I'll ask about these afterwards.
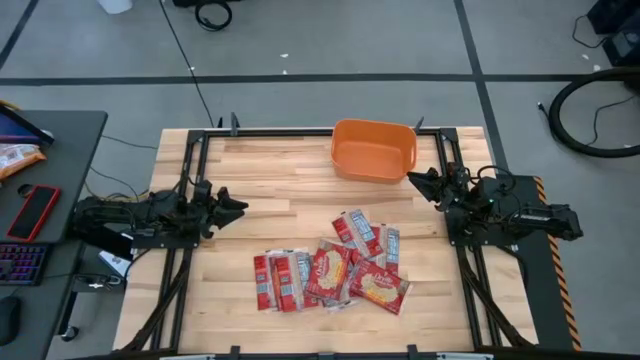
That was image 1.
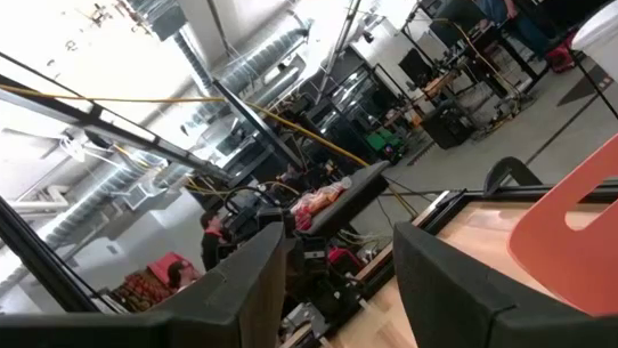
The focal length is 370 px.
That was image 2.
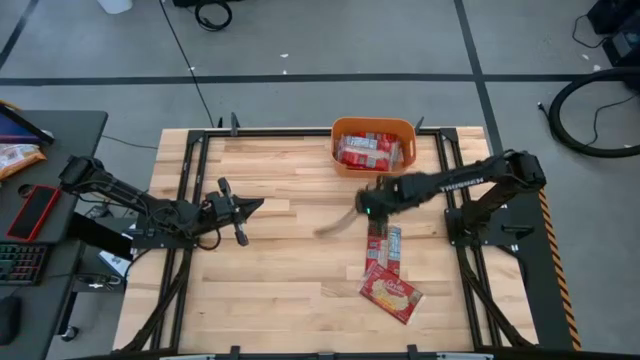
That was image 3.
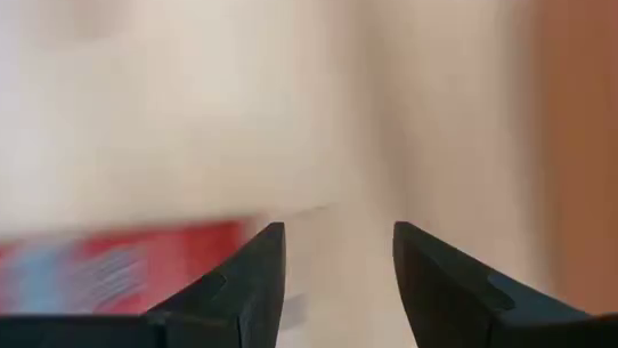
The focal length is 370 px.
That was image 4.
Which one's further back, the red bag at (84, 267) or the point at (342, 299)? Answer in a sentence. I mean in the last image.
Of the red bag at (84, 267) and the point at (342, 299), the one with the larger depth is the point at (342, 299).
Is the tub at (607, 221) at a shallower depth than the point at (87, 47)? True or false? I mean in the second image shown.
True
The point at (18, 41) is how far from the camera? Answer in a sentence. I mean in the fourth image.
The camera depth at the point at (18, 41) is 0.5ft.
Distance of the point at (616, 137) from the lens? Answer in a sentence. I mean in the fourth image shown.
The photo places the point at (616, 137) at a depth of 0.6ft.
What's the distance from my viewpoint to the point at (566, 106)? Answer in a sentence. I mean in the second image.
Looking through the camera, the point at (566, 106) is about 10.3ft away.
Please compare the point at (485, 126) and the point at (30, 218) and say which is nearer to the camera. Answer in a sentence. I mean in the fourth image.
Looking at the point at (485, 126) and the point at (30, 218), what sits nearer the lens is the point at (30, 218).
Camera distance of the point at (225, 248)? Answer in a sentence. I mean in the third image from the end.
The camera sees the point at (225, 248) at a depth of 2.0ft.
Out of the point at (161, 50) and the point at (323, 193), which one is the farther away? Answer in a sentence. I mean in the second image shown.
Comparing how far the point at (161, 50) and the point at (323, 193) are from the camera, the farther is the point at (161, 50).
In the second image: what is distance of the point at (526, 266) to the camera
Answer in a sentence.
The point at (526, 266) appears at a camera distance of 0.9ft.
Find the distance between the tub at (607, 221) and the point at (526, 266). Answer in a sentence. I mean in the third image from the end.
In the real scene, the tub at (607, 221) and the point at (526, 266) are separated by 0.3ft, point to point.
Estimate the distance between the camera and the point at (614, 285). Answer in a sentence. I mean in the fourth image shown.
Along the camera's viewing axis, the point at (614, 285) is 0.6ft out.
